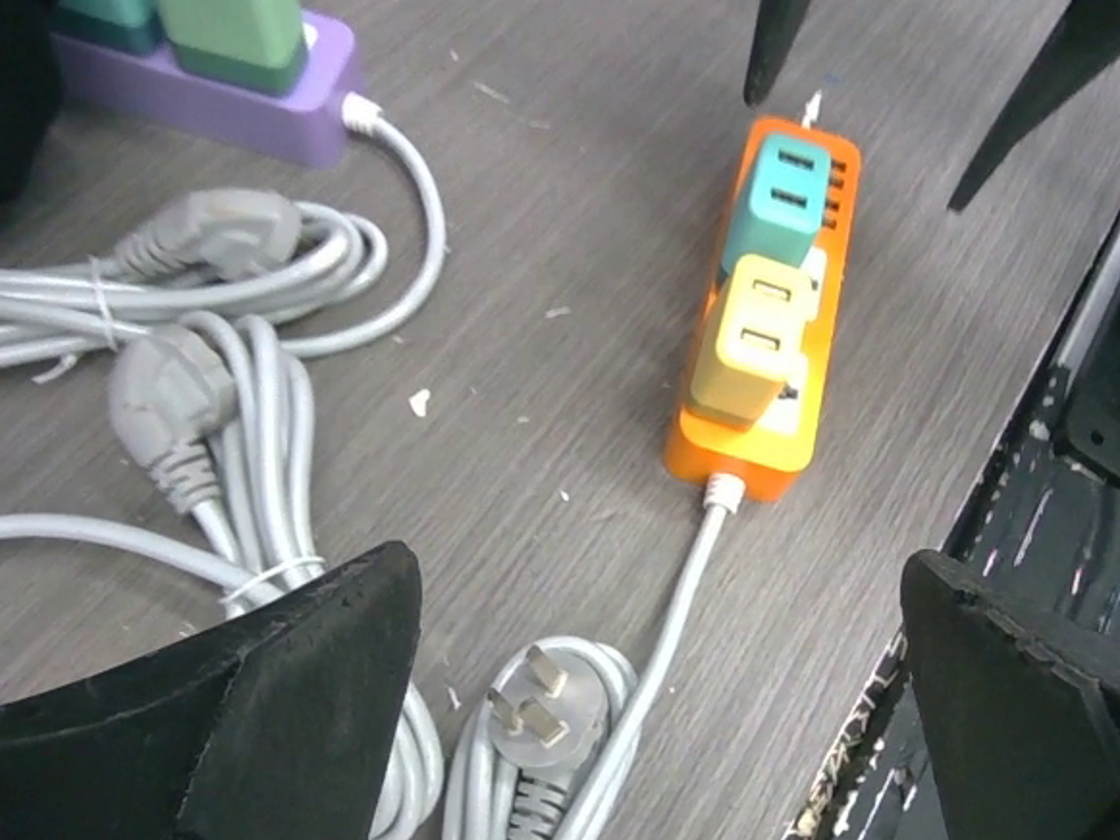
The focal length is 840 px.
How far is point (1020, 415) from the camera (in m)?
0.364
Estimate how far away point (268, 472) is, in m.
0.243
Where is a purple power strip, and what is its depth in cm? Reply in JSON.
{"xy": [290, 126], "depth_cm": 31.3}
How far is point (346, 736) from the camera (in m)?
0.114
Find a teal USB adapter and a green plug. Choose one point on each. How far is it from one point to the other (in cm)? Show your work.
Teal USB adapter: pixel (777, 216), depth ≈ 26.9 cm
Green plug: pixel (232, 49), depth ≈ 28.5 cm
Gap in the image plane ≈ 19.7 cm
Depth gap = 28.5 - 26.9 = 1.6 cm
Straight-line distance = sqrt(gap in the image plane^2 + depth gap^2) = sqrt(19.7^2 + 1.6^2) = 19.8 cm
